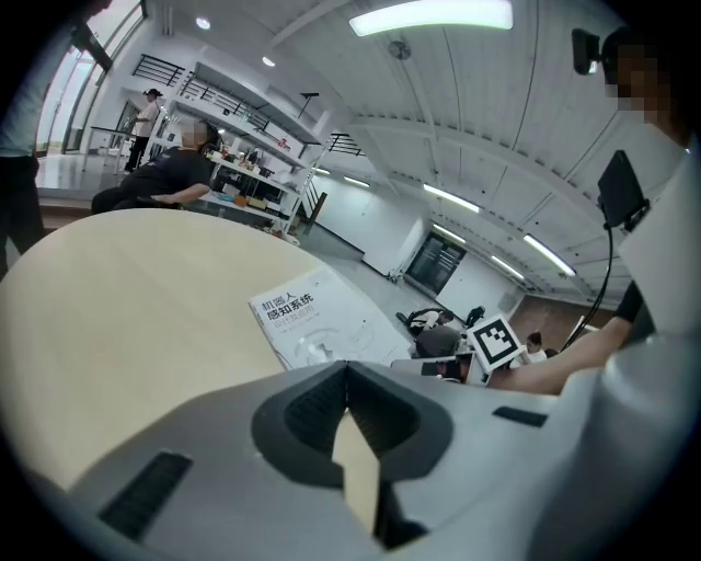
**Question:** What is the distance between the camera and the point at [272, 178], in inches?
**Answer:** 77.5

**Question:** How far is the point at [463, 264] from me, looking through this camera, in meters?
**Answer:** 5.107

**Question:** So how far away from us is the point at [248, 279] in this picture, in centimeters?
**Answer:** 36.5

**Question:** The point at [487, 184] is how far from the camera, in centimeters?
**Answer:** 206.4

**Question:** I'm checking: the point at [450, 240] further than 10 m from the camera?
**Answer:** nope

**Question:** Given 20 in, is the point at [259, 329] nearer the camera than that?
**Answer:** yep

